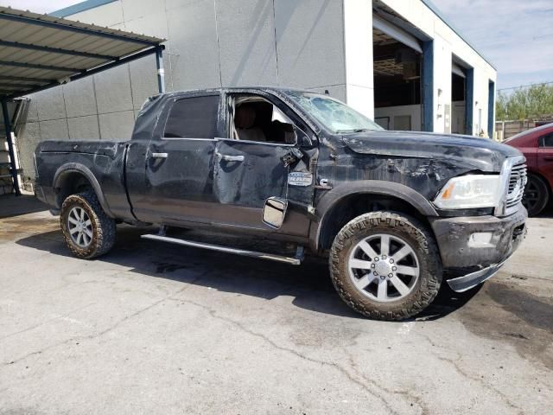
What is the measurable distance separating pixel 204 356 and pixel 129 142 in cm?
304

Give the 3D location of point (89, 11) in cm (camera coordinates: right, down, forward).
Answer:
(-526, -550, 1266)

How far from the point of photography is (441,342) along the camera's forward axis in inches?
134

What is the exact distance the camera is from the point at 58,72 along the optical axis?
1142 centimetres

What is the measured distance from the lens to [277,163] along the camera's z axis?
423 centimetres

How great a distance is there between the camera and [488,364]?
10.1 ft

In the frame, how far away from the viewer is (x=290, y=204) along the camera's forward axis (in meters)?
4.16

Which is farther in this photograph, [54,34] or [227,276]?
[54,34]

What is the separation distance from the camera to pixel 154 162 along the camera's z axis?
5062 millimetres

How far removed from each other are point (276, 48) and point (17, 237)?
5.93 meters

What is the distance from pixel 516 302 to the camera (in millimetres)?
4137

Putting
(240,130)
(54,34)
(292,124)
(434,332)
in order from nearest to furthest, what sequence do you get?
(434,332), (292,124), (240,130), (54,34)

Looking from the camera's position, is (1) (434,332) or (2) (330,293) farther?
(2) (330,293)

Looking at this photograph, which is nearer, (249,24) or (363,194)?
(363,194)

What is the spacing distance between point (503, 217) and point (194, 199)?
9.61 feet

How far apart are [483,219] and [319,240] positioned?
1.38m

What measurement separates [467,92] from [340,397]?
23367 millimetres

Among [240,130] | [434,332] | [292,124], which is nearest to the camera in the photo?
[434,332]

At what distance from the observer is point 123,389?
292 cm

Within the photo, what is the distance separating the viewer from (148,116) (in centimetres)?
529

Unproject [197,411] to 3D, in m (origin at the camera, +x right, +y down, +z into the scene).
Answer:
(-0.47, 1.21, 2.66)

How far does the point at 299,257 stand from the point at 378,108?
2088cm

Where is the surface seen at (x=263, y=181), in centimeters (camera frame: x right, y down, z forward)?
(-13, -25, 431)
